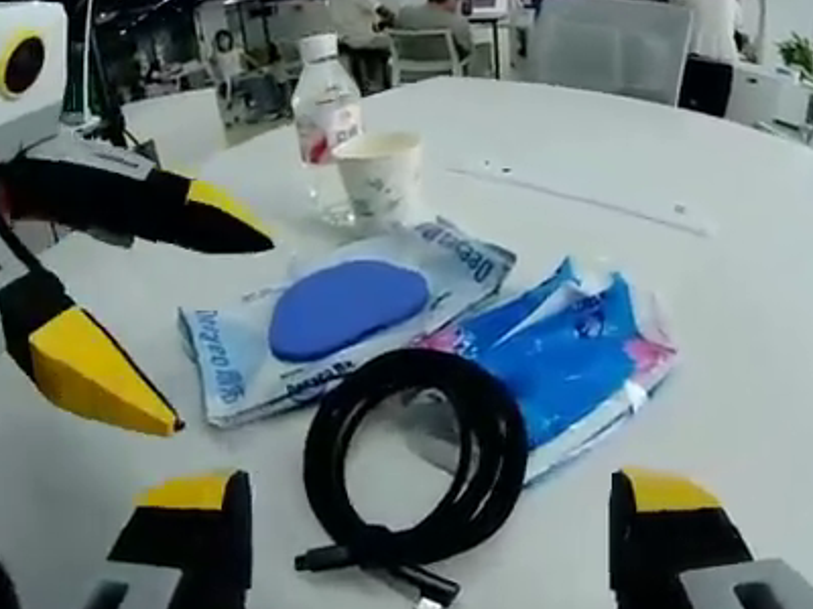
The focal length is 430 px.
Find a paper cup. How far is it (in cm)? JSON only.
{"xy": [377, 161], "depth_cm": 32.0}
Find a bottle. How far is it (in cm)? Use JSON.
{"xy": [328, 96], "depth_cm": 34.2}
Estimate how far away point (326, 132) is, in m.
0.352
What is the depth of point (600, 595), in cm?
13.6
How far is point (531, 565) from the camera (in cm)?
15.4
